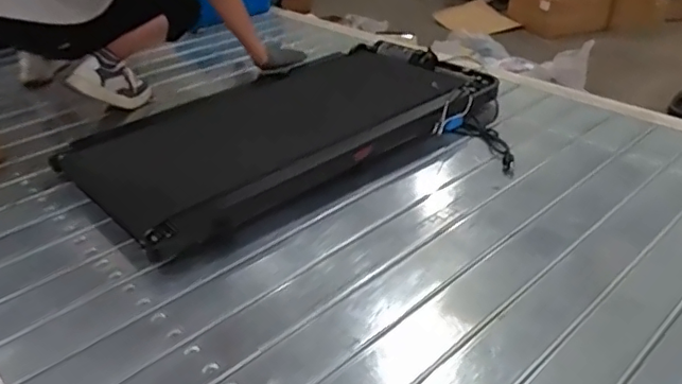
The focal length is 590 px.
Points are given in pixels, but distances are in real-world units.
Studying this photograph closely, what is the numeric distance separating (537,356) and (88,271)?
2.625ft

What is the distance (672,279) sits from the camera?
1040 millimetres

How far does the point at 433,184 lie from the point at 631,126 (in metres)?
0.67

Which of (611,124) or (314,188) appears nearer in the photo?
(314,188)

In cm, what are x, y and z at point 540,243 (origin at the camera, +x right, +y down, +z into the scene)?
(38.2, 9.8, 113.7)

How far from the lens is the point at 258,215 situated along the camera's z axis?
3.915 feet

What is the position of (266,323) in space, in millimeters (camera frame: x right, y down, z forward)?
(-120, 212, 963)

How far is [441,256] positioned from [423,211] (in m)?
0.15

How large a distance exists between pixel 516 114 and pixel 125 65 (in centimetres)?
114.0

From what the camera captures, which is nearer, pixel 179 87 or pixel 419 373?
pixel 419 373

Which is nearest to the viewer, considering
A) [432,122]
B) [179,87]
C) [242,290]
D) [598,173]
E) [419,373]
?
[419,373]

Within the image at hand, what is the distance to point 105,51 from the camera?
1.66 metres

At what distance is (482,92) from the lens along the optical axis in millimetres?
1649

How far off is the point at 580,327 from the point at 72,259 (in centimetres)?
91.3

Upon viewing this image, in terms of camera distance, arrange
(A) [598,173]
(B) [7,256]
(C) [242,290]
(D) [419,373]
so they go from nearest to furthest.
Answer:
(D) [419,373]
(C) [242,290]
(B) [7,256]
(A) [598,173]

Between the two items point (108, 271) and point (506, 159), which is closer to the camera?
point (108, 271)

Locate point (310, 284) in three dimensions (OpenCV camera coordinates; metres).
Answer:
(-0.054, 0.162, 1.036)

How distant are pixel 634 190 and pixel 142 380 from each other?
1.07m

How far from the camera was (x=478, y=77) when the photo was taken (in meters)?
1.76

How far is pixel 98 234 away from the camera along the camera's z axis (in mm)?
1171

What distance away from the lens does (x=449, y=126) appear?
5.147 feet

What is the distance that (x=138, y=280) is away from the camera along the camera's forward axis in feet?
3.53

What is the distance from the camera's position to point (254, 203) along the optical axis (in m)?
1.17
